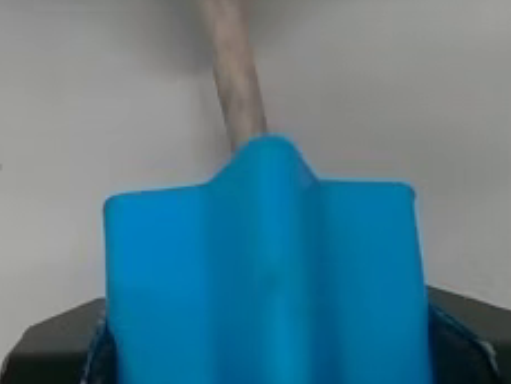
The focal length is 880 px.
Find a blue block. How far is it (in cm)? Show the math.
Location: (263, 284)
Opposite edges: (111, 327), (426, 301)
Span in the image = √((426 − 111)² + (327 − 301)²) = 316 px
Real span ≈ 3.0 cm
Depth = focal length × real span ÷ span in the image = 880 × 3.0 ÷ 316 = 8.4 cm
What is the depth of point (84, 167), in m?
0.11
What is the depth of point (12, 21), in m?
0.12
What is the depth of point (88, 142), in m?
0.11
